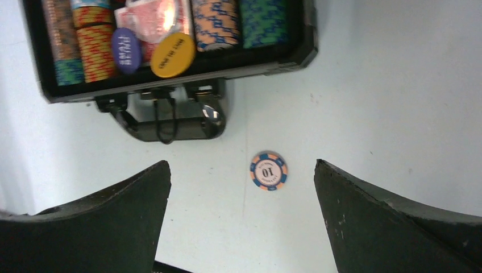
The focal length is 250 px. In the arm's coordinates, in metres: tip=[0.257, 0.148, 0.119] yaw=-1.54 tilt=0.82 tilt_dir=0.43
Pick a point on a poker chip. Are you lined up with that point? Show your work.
Poker chip: at (268, 168)
Going straight down, the gripper lands at: (283, 140)
Gap right in the picture ≈ -0.015 m
Gap up in the picture ≈ -0.030 m
Picture right, in the arm's axes = (cos(yaw), sin(yaw)) = (cos(-1.54), sin(-1.54)) = (0.031, -1.000)
Picture up, in the arm's axes = (-sin(yaw), cos(yaw)) = (1.000, 0.031)
Move = gap right × picture right + gap up × picture up = -0.015 × (0.031, -1.000) + (-0.030) × (1.000, 0.031) = (-0.030, 0.014) m
Goal = tip + move = (0.257, 0.148) + (-0.030, 0.014) = (0.227, 0.162) m
Length of the move = √((-0.030)² + 0.014²) = 0.033 m
Lined up (within 0.02 m)? 0.033 ≥ 0.02, so no
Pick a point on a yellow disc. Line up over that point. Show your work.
Yellow disc: at (173, 55)
Going straight down, the gripper lands at: (283, 140)
Gap right in the picture ≈ -0.097 m
Gap up in the picture ≈ 0.082 m
Picture right, in the arm's axes = (cos(yaw), sin(yaw)) = (cos(-1.54), sin(-1.54)) = (0.031, -1.000)
Picture up, in the arm's axes = (-sin(yaw), cos(yaw)) = (1.000, 0.031)
Move = gap right × picture right + gap up × picture up = -0.097 × (0.031, -1.000) + 0.082 × (1.000, 0.031) = (0.079, 0.100) m
Goal = tip + move = (0.257, 0.148) + (0.079, 0.100) = (0.336, 0.248) m
Length of the move = √(0.079² + 0.100²) = 0.127 m
Lined up to begin with (within 0.02 m)? 0.127 ≥ 0.02, so no
